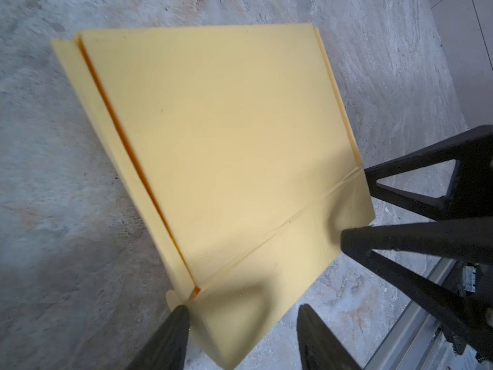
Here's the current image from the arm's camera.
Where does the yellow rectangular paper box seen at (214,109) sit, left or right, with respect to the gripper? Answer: left
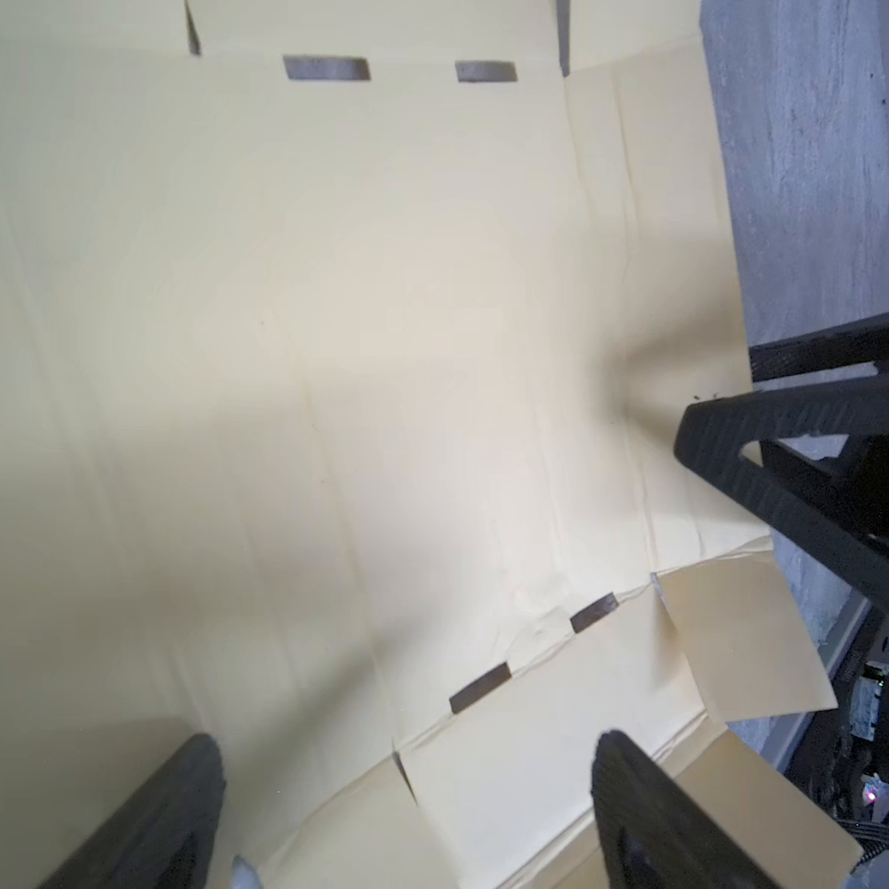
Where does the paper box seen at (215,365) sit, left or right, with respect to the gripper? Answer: left
